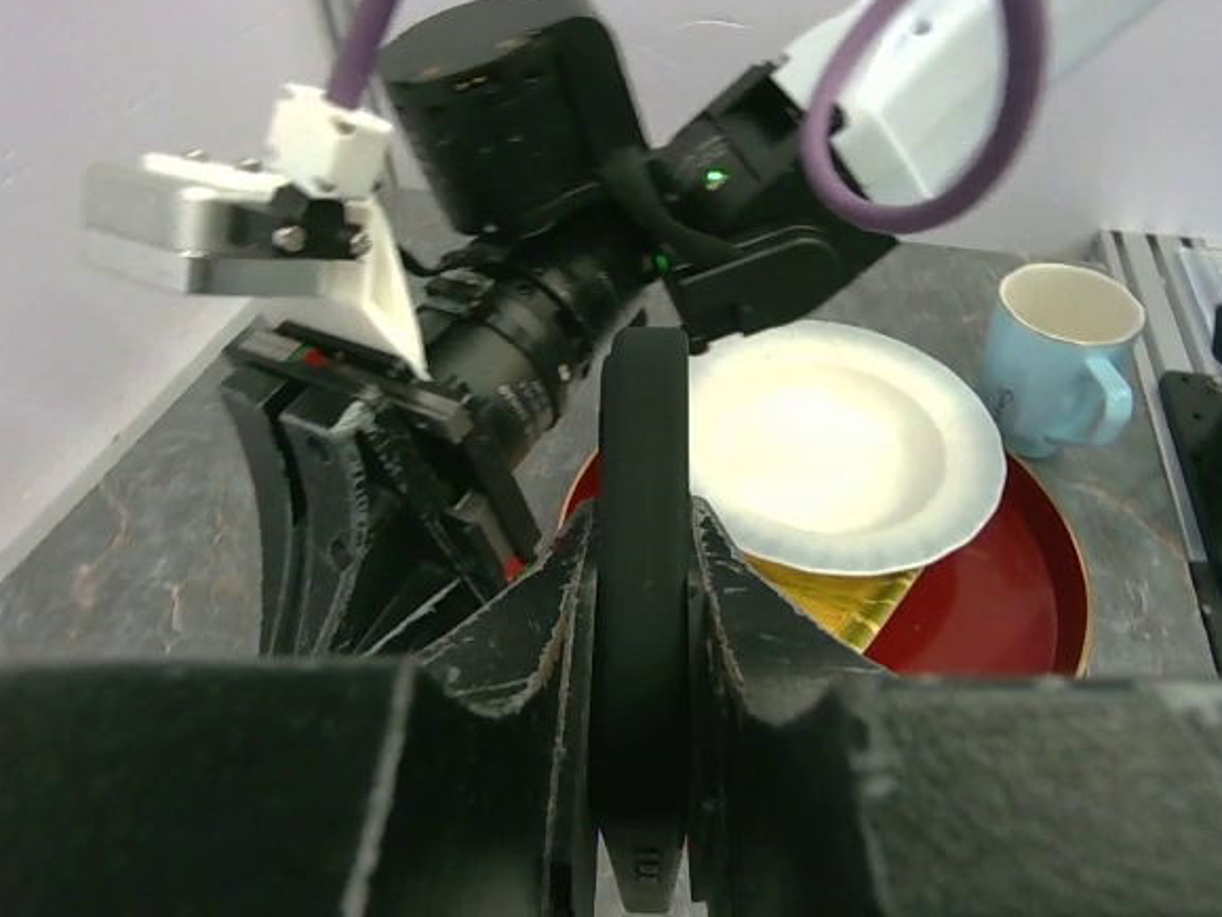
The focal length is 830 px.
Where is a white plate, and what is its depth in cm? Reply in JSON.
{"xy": [845, 458], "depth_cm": 50.8}
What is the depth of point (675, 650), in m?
0.10
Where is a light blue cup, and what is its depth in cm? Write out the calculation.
Pixel: (1079, 395)
Endpoints: (1047, 457), (1074, 267)
Size in the image = √((1074 - 1047)² + (457 - 267)²) = 192 px
Physical size ≈ 12.3 cm
Depth = focal length × physical size / size in the image = 830 × 12.3 / 192 = 53.2 cm
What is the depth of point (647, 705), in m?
0.10
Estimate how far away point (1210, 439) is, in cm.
52.4
